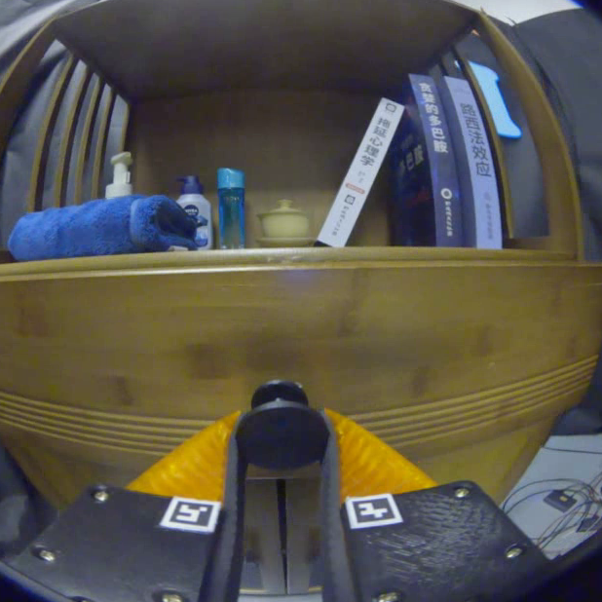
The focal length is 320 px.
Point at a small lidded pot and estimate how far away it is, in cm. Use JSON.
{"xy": [284, 222], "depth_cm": 41.4}
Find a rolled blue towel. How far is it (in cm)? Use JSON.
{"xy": [96, 227], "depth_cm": 22.6}
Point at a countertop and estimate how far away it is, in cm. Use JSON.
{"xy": [278, 259], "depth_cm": 17.1}
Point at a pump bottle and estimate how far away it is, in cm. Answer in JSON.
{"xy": [120, 176], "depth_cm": 41.4}
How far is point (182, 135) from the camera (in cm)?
49.6
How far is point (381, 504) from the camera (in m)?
0.070
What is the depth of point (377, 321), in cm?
17.2
